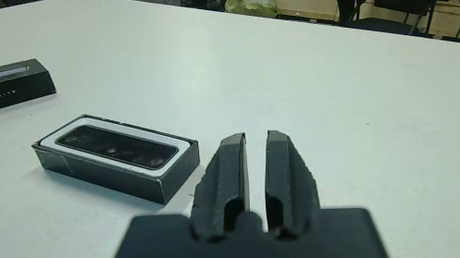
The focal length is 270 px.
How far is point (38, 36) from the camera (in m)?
0.463
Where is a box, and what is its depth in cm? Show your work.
Pixel: (120, 174)
Endpoints: (44, 138), (189, 174)
Size in pixels = sqrt((189 - 44)^2 + (174 - 138)^2) = 149 px
Real size ≈ 10.8 cm
Depth = focal length * real size / size in pixels = 270 * 10.8 / 149 = 19.6 cm
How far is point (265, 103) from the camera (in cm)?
30.6
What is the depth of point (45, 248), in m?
0.153
